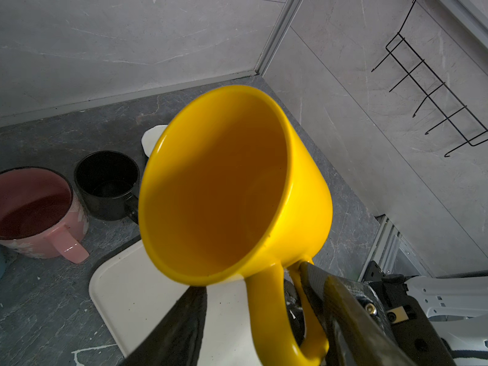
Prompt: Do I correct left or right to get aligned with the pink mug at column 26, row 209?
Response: Pretty sure it's left.

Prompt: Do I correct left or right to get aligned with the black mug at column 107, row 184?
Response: Pretty sure it's left.

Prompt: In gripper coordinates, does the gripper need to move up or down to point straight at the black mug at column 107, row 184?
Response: Move down.

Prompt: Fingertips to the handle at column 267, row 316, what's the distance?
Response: I'd put it at 2.2 centimetres.

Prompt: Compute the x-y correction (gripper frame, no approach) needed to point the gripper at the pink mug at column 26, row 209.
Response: It's 33.6 centimetres to the left and 8.5 centimetres down.

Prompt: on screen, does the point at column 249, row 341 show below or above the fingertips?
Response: In the image, the point at column 249, row 341 is below the fingertips.

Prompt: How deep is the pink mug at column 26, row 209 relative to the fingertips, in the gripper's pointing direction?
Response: 18.1 centimetres more.

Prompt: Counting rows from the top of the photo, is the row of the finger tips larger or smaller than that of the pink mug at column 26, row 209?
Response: The row number is larger for the finger tips.

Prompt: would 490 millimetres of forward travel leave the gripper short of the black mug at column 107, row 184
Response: No

